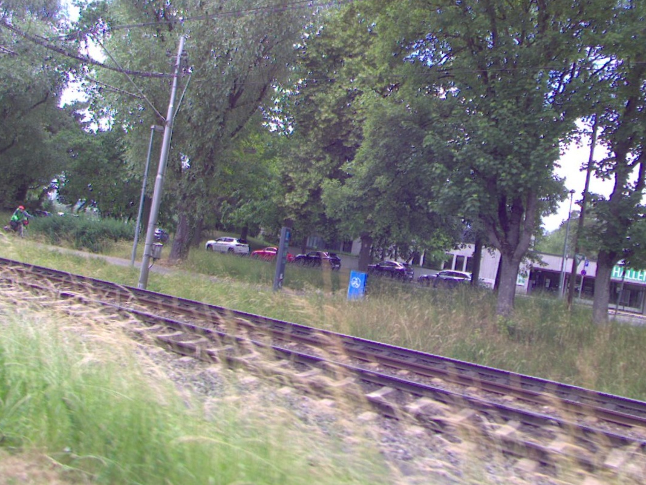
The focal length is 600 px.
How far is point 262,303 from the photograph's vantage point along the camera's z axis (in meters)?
20.6

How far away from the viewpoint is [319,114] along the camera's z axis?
24.5 metres

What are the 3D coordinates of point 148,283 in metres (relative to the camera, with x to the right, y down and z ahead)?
(-5.98, 1.38, 21.30)

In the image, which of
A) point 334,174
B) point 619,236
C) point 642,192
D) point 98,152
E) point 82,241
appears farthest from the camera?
point 98,152

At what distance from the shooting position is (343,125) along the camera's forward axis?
24.6 metres

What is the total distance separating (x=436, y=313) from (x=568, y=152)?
6239 millimetres

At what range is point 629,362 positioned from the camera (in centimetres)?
1446

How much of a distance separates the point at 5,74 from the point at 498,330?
3416cm

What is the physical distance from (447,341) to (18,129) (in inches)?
1351

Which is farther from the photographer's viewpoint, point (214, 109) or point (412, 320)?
point (214, 109)

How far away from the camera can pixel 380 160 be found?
2103 centimetres

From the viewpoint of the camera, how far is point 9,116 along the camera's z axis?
40.1 meters

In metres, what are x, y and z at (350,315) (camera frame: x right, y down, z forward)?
(0.86, 2.12, 18.07)

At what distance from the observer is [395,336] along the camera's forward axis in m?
17.4

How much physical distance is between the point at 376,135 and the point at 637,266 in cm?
945

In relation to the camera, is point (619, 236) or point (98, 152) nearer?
point (619, 236)

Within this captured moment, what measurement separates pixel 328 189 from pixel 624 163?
9.50 metres

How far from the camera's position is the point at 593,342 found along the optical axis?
50.6 ft

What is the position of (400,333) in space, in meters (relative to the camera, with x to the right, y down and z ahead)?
(2.32, 2.59, 17.56)

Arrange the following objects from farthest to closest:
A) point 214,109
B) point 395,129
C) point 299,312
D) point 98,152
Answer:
point 98,152, point 214,109, point 395,129, point 299,312

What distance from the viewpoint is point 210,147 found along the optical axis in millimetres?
27799

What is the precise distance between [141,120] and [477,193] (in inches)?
711
